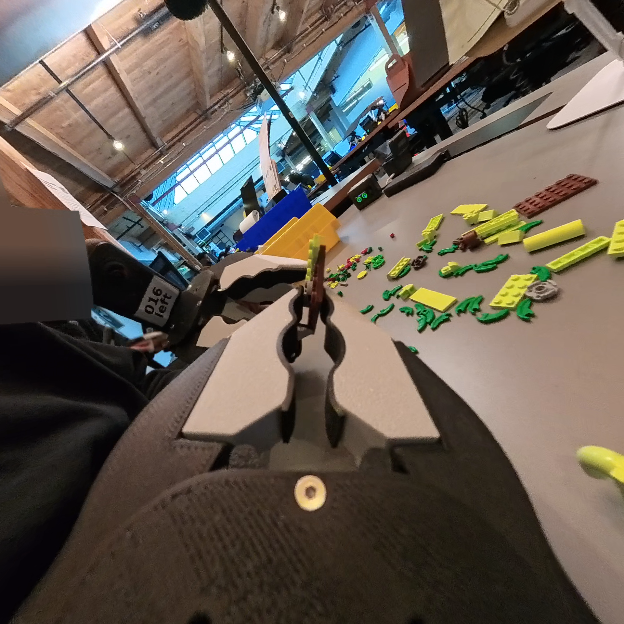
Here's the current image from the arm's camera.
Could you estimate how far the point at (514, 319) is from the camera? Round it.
7 inches
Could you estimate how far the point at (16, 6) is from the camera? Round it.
60 inches
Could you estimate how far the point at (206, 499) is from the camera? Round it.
2 inches
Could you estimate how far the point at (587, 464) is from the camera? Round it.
3 inches
